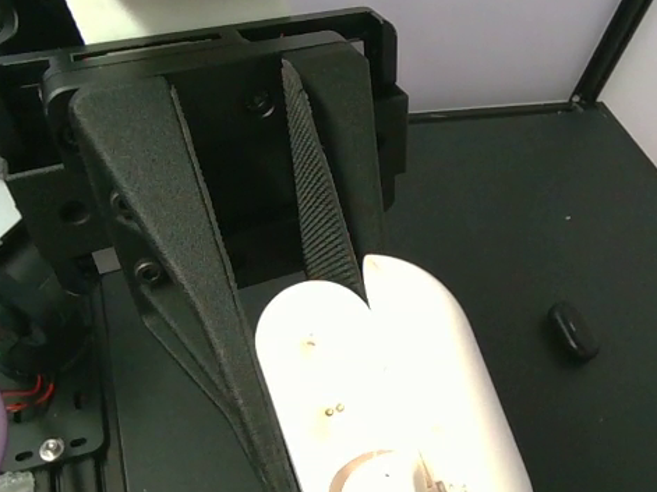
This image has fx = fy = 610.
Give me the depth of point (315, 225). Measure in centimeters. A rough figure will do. approximately 14 cm
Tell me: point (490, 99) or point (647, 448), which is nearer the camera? point (647, 448)
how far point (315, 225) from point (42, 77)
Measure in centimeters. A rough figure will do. approximately 7 cm
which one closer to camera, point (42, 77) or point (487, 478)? point (487, 478)
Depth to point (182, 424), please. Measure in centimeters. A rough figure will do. approximately 50 cm
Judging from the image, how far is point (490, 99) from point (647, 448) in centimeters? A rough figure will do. approximately 56 cm
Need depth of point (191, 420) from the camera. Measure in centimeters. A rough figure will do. approximately 51 cm
